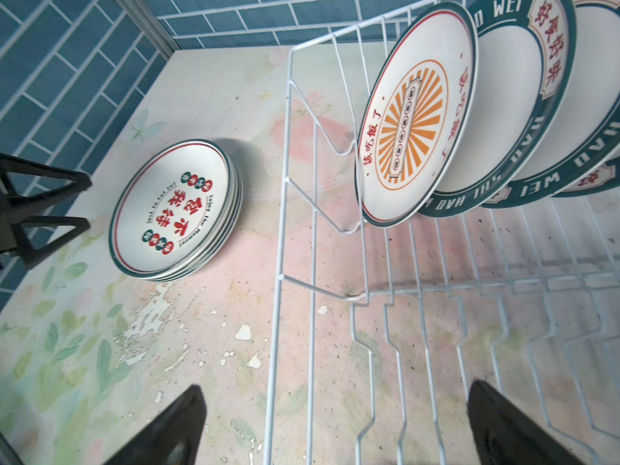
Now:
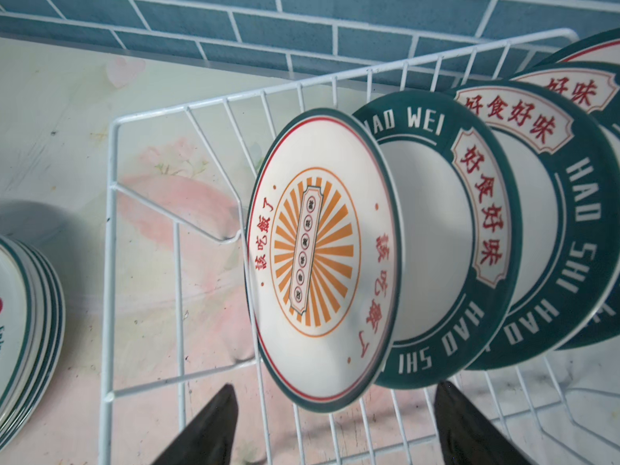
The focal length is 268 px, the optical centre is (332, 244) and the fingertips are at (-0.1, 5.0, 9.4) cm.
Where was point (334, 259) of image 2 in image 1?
[424, 128]
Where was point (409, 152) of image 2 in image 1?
[493, 39]
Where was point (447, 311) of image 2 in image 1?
[516, 140]
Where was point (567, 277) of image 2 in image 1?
out of view
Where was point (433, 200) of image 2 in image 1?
[510, 64]
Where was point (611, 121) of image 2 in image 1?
out of view
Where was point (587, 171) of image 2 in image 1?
out of view
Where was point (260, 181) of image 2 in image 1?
[373, 96]
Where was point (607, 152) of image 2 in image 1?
out of view
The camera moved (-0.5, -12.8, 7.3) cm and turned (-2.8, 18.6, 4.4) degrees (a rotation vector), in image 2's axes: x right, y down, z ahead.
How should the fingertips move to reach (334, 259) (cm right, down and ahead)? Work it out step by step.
Same point in image 1: (424, 128)
Lens distortion: small, but non-square pixels can throw off triangulation
Depth ≈ 16.9 cm
Right of the camera = (x - centre x) · depth / focal length = (334 - 332) · 16.9 / 268 = 0.1 cm
Down from the camera = (y - centre y) · depth / focal length = (259 - 244) · 16.9 / 268 = 0.9 cm
From the fingertips = (right, down, depth) - fingertips = (0.1, 0.9, 16.9) - (-0.1, 5.0, 9.4) = (0.2, -4.1, 7.5) cm
Is that point where the fingertips would close? no
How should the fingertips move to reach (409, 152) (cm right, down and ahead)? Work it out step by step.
Same point in image 1: (493, 39)
Lens distortion: small, but non-square pixels can throw off triangulation
Depth ≈ 17.8 cm
Right of the camera ≈ 5.1 cm
Down from the camera ≈ -5.7 cm
From the fingertips = (right, down, depth) - fingertips = (5.1, -5.7, 17.8) - (-0.1, 5.0, 9.4) = (5.2, -10.7, 8.4) cm
Is that point where the fingertips would close? no
